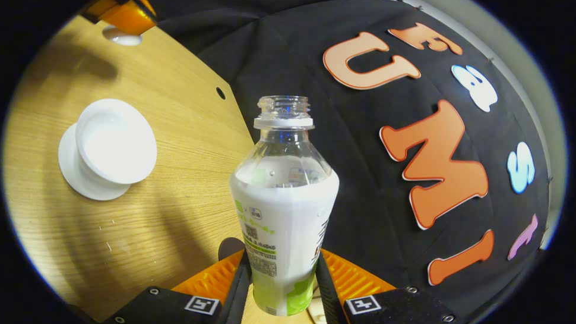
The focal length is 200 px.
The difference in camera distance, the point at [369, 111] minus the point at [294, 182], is 40.9 cm.
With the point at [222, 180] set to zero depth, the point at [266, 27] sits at 15.2 cm.
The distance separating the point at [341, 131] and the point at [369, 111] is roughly 10.7 cm.
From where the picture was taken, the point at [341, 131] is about 51.5 cm away.
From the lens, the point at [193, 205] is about 26.5 cm away.
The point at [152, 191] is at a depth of 20.5 cm.
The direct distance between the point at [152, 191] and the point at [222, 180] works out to 17.9 cm.
